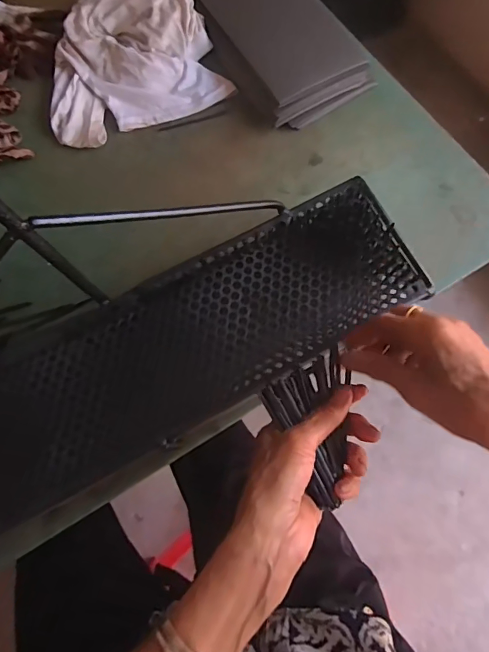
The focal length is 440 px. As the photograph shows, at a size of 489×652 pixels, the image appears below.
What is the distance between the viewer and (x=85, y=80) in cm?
58.3

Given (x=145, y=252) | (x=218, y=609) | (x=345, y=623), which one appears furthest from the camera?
(x=145, y=252)

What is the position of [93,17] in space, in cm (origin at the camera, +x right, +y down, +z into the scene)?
(-21.7, -44.4, 57.9)

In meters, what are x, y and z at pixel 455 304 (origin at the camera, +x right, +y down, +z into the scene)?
(0.569, -0.066, 1.189)

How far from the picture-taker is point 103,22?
582mm

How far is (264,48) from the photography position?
1.926 feet

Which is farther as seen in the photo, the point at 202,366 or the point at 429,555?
the point at 429,555

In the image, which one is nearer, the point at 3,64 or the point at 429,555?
the point at 3,64

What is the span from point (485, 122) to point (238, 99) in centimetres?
109.8

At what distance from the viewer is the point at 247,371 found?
17.17 inches

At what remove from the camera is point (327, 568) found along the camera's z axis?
47.6 cm

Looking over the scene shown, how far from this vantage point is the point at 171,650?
0.992 ft

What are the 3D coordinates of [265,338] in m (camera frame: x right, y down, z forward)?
(0.021, 0.009, 0.436)

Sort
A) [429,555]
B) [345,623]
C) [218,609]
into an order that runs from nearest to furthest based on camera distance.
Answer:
[218,609] < [345,623] < [429,555]

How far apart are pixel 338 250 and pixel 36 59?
22.45 inches

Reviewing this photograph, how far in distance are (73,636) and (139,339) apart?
37.8cm

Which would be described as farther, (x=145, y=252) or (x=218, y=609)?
(x=145, y=252)

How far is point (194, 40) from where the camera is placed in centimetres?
57.9

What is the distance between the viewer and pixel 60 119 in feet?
1.872

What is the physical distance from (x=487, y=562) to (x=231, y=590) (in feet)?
2.970

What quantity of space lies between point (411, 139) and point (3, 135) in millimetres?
569

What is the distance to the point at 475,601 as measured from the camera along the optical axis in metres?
0.991

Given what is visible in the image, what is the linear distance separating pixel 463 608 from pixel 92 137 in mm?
1146
